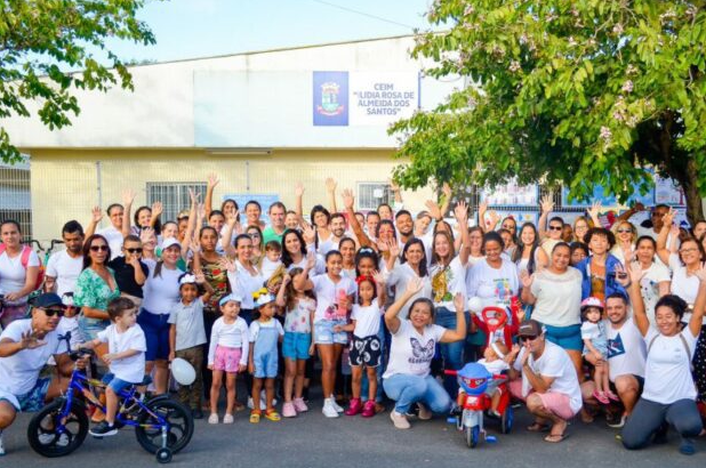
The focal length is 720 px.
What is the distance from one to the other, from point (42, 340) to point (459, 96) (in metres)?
6.66

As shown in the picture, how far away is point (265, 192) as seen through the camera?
719 inches

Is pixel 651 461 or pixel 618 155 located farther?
pixel 618 155

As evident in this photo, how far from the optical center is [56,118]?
33.0ft

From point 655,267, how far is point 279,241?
159 inches

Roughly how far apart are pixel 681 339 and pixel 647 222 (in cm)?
383

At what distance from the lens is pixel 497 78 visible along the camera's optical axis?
9082 mm

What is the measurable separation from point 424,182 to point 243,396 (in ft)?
16.3

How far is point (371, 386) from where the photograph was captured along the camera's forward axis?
709 centimetres

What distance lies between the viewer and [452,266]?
285 inches

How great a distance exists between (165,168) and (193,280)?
39.8ft

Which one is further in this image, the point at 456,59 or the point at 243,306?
the point at 456,59

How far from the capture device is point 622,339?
651 cm

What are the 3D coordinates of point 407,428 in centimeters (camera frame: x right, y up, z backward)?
(50, -178, -652)

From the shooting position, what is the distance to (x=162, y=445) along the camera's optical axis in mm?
5581

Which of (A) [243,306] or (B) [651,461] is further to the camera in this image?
(A) [243,306]

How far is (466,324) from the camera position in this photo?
23.4 ft

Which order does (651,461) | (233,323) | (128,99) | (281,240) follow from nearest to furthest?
(651,461) → (233,323) → (281,240) → (128,99)

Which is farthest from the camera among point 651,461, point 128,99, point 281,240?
point 128,99

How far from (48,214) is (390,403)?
1389 centimetres

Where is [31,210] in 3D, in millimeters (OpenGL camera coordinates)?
(-8143, 588, -18550)

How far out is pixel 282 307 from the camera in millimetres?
7224

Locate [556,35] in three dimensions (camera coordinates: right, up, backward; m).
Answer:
(2.41, 2.34, -8.49)
